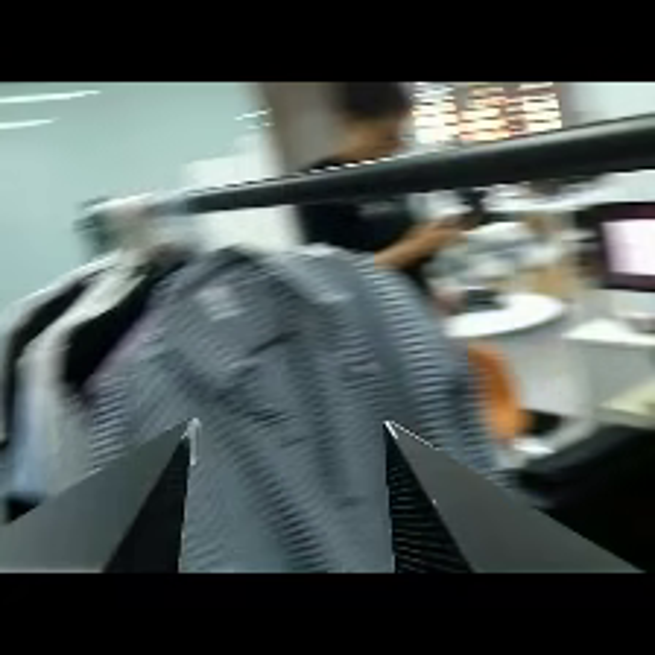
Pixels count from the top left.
How far is the surface at <121, 103> to the surface at <54, 135>? Use a full sentence. Answer: The direct distance between the surface at <121, 103> and the surface at <54, 135> works out to 0.46 meters.
Estimate the real-world distance between the surface at <36, 176> and the surface at <150, 138>. Use a full sentence. Answer: In the real scene, the surface at <36, 176> and the surface at <150, 138> are separated by 0.75 meters, point to point.
How far does the camera sit from the surface at <179, 156>? Use a full sentence. Answer: Seen from the camera, the surface at <179, 156> lies at a depth of 4.21 meters.
